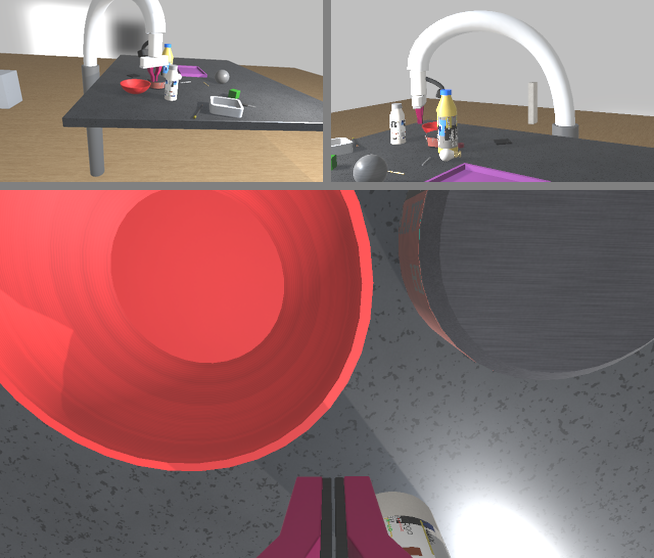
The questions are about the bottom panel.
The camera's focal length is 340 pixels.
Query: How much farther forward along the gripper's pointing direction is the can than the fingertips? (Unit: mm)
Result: approximately 18mm
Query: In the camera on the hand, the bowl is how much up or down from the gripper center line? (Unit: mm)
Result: up by 41mm
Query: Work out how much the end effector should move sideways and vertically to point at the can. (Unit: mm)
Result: right by 53mm; up by 58mm
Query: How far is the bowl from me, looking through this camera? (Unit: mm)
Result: approximately 123mm
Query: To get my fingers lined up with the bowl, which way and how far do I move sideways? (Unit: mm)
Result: left by 55mm
